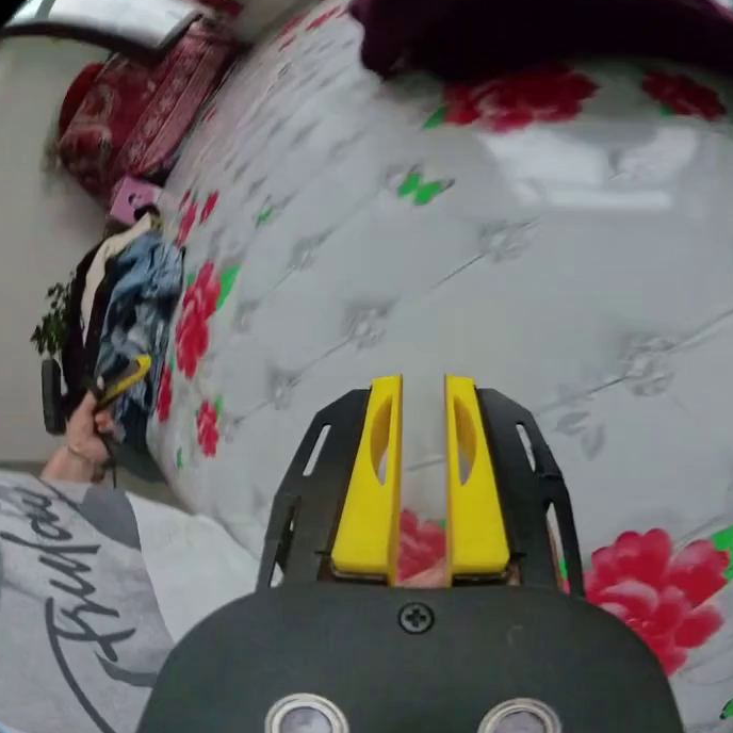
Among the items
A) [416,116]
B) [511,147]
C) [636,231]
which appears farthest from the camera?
[416,116]

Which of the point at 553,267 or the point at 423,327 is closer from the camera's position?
the point at 553,267

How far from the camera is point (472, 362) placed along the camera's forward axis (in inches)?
6.64

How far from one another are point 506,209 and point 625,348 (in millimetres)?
113

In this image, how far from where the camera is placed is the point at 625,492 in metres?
0.107

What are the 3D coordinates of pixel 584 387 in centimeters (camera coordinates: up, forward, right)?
(-0.9, 12.9, 11.2)

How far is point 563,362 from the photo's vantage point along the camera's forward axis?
0.450ft

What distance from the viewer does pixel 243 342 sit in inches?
12.73

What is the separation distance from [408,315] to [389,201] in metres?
0.103

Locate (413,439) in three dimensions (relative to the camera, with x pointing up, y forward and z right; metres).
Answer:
(-0.046, 0.185, 0.030)

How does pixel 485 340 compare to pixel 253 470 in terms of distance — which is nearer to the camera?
pixel 485 340

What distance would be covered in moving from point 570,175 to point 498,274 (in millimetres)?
87

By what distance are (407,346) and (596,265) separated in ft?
0.415

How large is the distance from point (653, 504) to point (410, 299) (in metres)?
0.193

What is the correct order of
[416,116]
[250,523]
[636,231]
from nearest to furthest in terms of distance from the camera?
[636,231] < [416,116] < [250,523]

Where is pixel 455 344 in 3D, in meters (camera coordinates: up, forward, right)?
(0.014, 0.176, 0.054)

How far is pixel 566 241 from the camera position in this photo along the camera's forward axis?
142 millimetres

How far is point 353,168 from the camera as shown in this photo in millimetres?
259

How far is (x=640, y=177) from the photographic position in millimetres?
113

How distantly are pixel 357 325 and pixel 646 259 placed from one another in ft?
0.640

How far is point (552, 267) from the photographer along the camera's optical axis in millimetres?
145

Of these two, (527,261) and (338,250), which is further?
(338,250)

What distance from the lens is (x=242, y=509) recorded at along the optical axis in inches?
11.69
